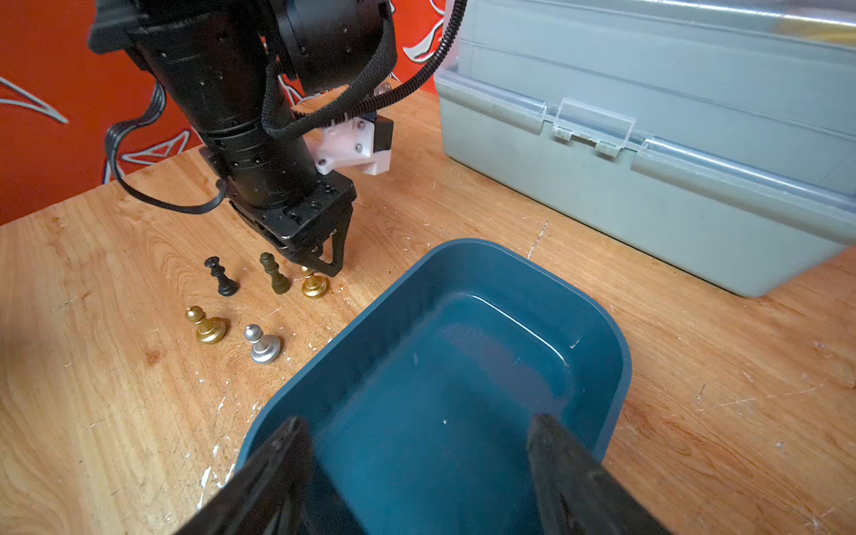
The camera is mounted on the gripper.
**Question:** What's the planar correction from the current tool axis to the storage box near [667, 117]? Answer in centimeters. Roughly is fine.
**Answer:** Shift 22 cm right and 7 cm up.

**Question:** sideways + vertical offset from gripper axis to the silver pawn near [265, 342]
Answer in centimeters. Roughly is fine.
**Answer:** Shift 14 cm left and 9 cm down.

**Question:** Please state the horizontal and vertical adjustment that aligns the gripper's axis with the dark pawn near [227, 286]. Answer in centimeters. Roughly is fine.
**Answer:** Shift 20 cm left and 8 cm down.

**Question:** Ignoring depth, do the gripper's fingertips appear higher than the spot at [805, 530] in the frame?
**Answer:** Yes.

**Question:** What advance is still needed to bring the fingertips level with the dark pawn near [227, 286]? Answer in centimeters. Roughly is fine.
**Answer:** Close to 21 cm.

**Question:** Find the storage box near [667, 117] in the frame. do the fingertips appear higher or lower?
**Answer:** The fingertips are lower in the frame.

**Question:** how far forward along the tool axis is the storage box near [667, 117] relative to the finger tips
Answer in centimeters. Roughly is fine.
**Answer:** About 23 cm along the axis.

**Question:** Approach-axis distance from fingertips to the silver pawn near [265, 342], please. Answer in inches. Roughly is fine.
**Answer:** 6 in in the pointing direction.

